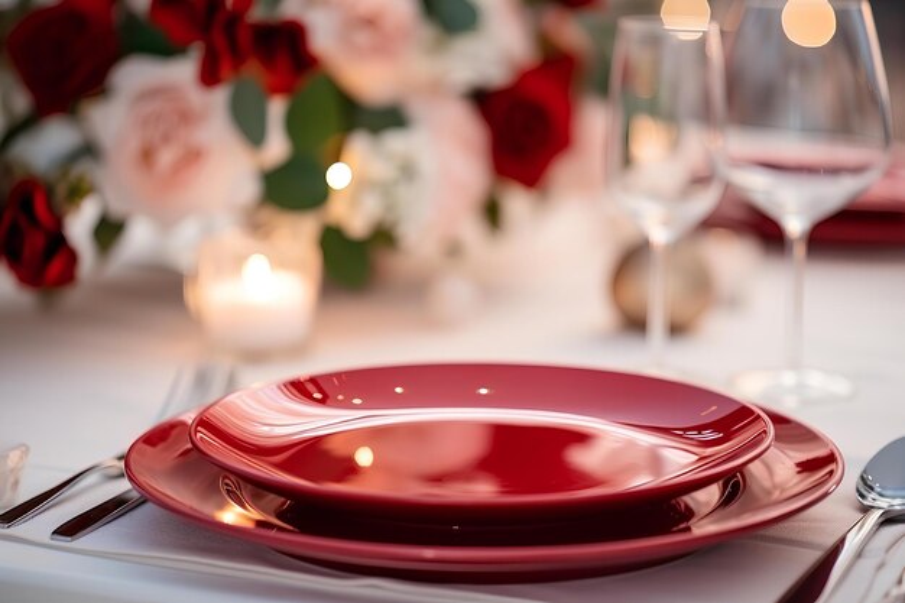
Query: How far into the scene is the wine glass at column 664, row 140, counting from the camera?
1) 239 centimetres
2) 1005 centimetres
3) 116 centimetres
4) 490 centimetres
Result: 3
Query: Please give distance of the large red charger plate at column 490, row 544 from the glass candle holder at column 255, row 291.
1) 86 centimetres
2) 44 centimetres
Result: 2
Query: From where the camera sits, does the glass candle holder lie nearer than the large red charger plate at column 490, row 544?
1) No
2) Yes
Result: 1
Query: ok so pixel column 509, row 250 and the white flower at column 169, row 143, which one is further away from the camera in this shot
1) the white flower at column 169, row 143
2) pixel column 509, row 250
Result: 2
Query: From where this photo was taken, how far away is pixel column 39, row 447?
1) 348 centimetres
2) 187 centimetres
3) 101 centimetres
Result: 3
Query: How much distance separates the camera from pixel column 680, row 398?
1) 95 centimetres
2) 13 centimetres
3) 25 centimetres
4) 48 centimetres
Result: 1
